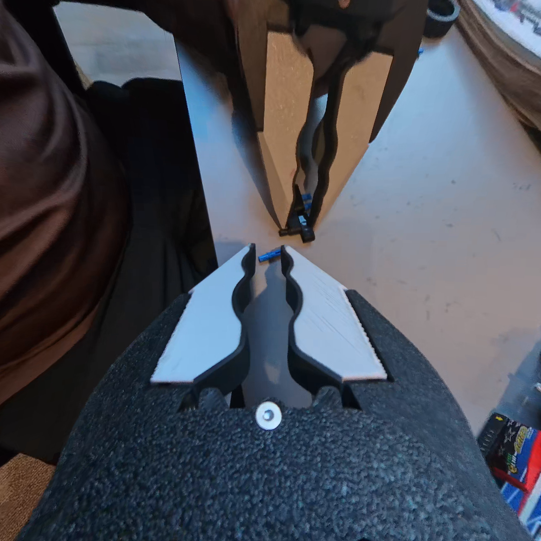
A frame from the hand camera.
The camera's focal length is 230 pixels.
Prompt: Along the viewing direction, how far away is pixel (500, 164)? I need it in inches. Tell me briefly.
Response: From the lens, pixel (500, 164) is about 8.2in away.

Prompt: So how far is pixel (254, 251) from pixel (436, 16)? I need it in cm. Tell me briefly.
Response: The estimated distance from pixel (436, 16) to pixel (254, 251) is 30.0cm.

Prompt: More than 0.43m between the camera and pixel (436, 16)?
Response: Nope

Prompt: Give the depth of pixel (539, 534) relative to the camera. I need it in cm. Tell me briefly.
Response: The camera is separated from pixel (539, 534) by 11.5cm.

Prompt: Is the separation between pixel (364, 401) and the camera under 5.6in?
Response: Yep

